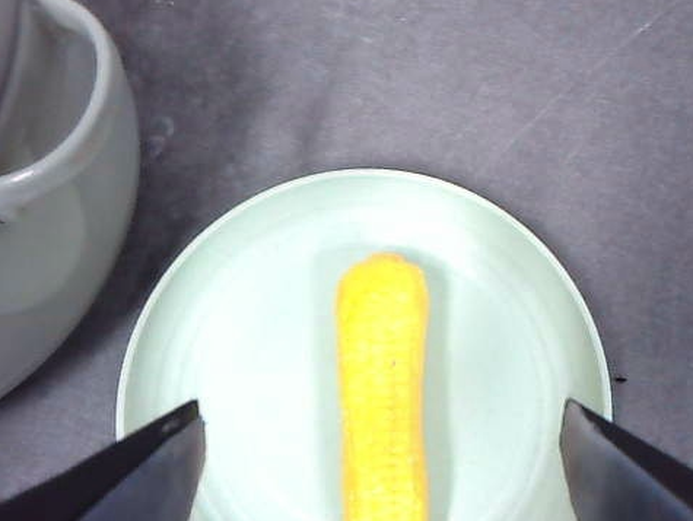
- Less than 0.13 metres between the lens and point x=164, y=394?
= no
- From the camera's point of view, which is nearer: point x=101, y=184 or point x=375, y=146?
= point x=101, y=184
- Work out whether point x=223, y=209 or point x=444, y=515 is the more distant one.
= point x=223, y=209
